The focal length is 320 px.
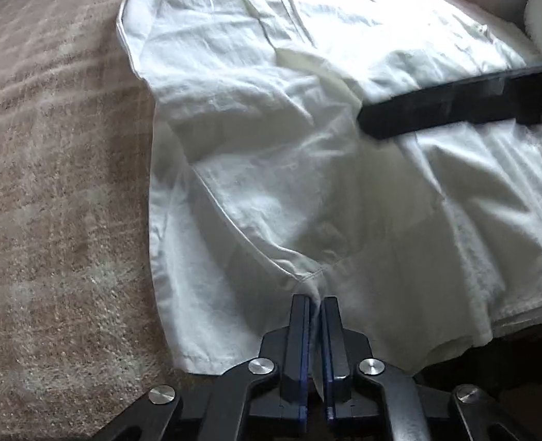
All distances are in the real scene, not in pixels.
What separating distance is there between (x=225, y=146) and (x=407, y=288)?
0.112 meters

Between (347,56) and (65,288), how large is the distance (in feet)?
0.785

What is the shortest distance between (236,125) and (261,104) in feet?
0.057

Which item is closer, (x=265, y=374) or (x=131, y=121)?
(x=265, y=374)

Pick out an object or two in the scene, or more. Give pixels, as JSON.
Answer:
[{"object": "beige checked blanket", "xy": [22, 172]}]

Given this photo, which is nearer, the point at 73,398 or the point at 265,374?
the point at 265,374

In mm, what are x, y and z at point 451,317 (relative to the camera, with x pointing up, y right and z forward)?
(-48, 87, 133)

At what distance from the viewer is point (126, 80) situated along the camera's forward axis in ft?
0.586

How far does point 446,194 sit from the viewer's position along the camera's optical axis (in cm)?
16.5

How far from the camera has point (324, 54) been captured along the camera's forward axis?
215mm

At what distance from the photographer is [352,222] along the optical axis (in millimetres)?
148

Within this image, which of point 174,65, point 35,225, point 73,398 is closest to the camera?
point 73,398

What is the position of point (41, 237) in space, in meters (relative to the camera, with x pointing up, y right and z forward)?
(-0.008, -0.113, 0.126)

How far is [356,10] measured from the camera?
270mm

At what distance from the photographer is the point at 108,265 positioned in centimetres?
12.8

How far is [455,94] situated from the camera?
8.7 cm

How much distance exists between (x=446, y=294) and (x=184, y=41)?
0.736 ft

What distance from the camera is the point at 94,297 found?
4.73 inches
